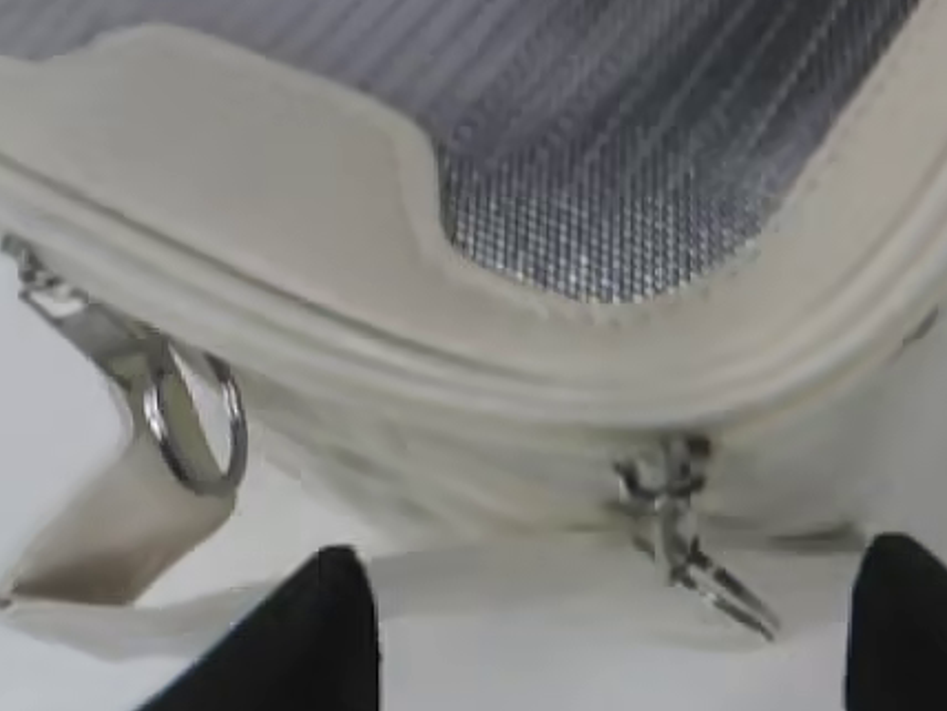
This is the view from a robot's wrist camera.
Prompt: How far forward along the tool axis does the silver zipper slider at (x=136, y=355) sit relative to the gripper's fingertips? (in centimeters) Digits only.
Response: 5.5

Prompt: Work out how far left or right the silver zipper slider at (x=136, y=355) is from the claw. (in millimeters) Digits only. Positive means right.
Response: -71

